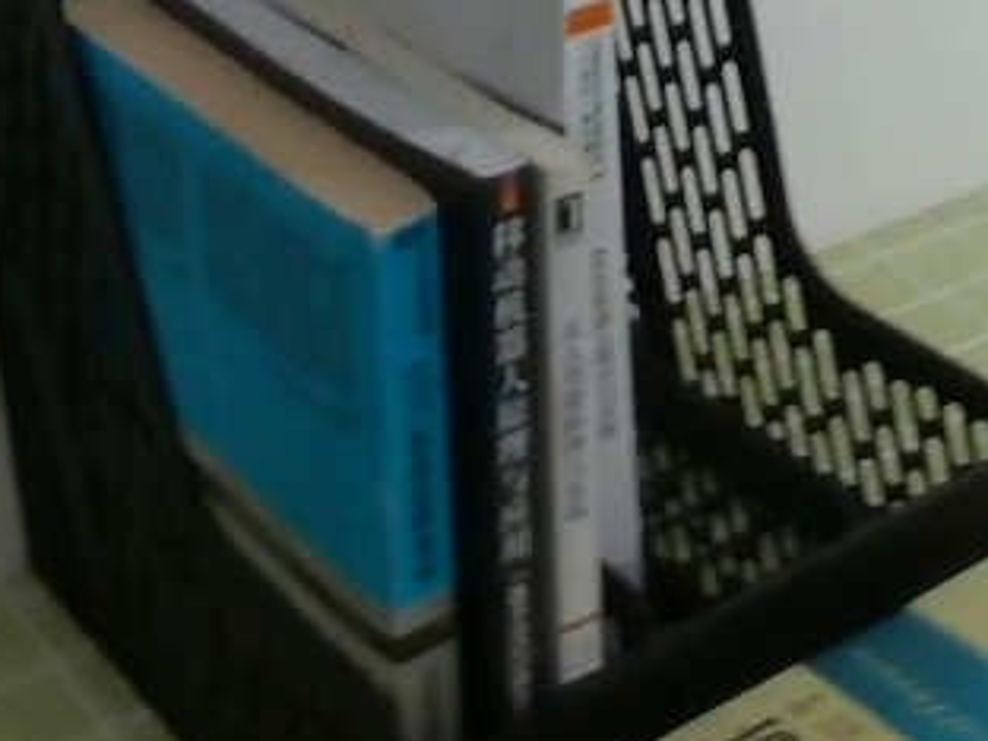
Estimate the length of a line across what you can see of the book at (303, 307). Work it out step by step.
Physical size ≈ 15.0 cm
Edges: (238, 66), (395, 643)
Size in pixels = √((395 - 238)² + (643 - 66)²) = 598 px
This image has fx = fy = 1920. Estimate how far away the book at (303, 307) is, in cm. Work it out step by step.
Depth = focal length × physical size / size in pixels = 1920 × 15.0 / 598 = 48.2 cm
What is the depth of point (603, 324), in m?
0.500
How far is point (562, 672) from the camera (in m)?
0.506
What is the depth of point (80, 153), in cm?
52.4
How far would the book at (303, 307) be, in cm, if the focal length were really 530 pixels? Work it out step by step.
Depth = focal length × physical size / size in pixels = 530 × 15.0 / 598 = 13.3 cm
